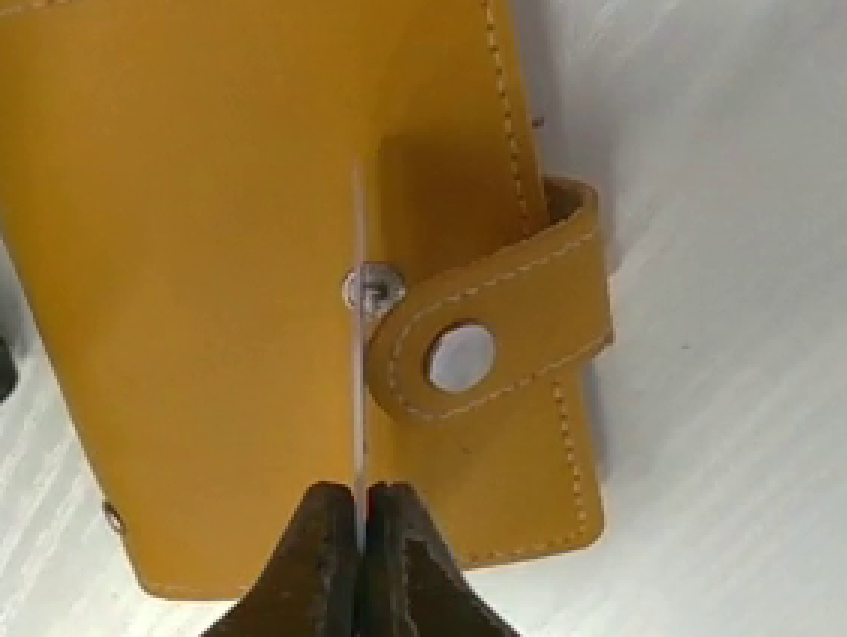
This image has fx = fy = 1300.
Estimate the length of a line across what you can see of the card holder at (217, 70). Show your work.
Physical span ≈ 7.6 cm
Edges: (45, 341), (536, 161)
Apparent span = √((536 - 45)² + (341 - 161)²) = 523 px
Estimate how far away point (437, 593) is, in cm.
10.6
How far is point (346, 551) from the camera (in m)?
0.119
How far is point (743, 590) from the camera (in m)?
0.215
